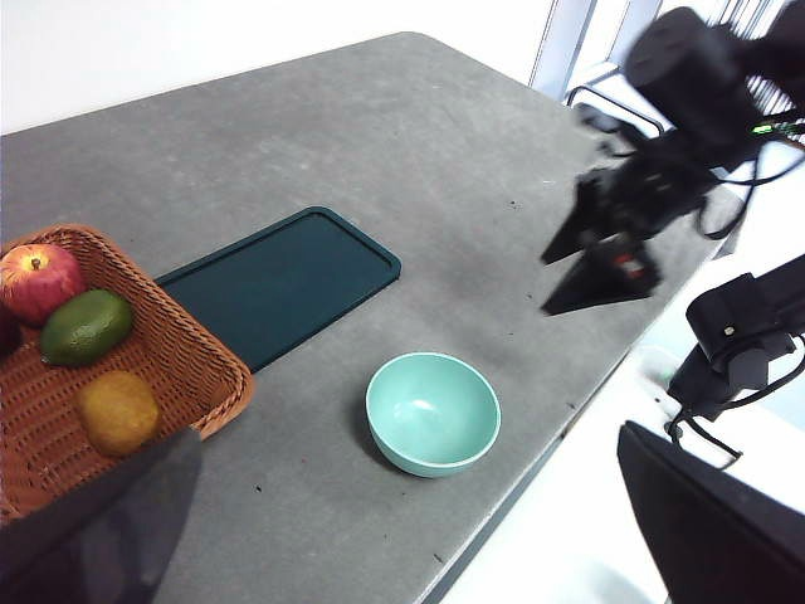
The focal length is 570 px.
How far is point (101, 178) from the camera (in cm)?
73.3
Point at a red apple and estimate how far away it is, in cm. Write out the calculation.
Pixel: (40, 273)
Edge pixels: (13, 249), (59, 305)
Apparent span = sqrt((59 - 13)**2 + (305 - 249)**2) = 72 px
Physical span ~ 6.5 cm
Distance from the camera = focal length * physical span / apparent span = 570 * 6.5 / 72 = 51.5 cm
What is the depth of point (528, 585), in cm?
46.2
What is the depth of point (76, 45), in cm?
77.1
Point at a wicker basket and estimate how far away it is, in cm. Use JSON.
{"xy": [203, 384], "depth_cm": 50.7}
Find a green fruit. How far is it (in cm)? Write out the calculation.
Pixel: (91, 324)
Edge pixels: (64, 305), (103, 354)
Apparent span = sqrt((103 - 64)**2 + (354 - 305)**2) = 63 px
Physical span ~ 5.3 cm
Distance from the camera = focal length * physical span / apparent span = 570 * 5.3 / 63 = 48.0 cm
